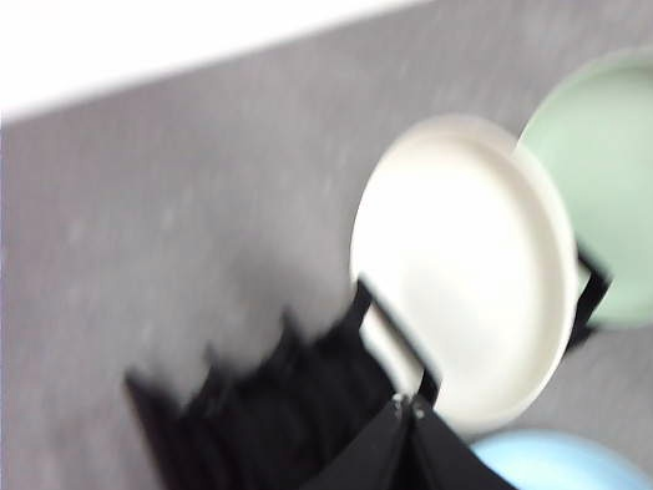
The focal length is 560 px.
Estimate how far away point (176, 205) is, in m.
0.554
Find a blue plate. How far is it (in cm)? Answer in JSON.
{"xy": [573, 480], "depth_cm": 40.5}
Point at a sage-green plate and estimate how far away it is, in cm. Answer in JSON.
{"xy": [648, 181], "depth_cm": 43.4}
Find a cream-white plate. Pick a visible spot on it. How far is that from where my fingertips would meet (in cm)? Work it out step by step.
Where the fingertips would meet: at (407, 414), depth ~ 13.3 cm
Cream-white plate: at (469, 268), depth ~ 39.7 cm
Ahead = object depth - fingertip depth = 39.7 - 13.3 = 26.4 cm
Right of the fingertips ~ 4.3 cm
Down from the fingertips ~ -4.9 cm
Distance = sqrt(ahead**2 + right**2 + down**2) = sqrt(26.4**2 + 4.3**2 + (-4.9)**2) = 27.2 cm
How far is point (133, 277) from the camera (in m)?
0.503
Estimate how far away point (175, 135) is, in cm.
61.1
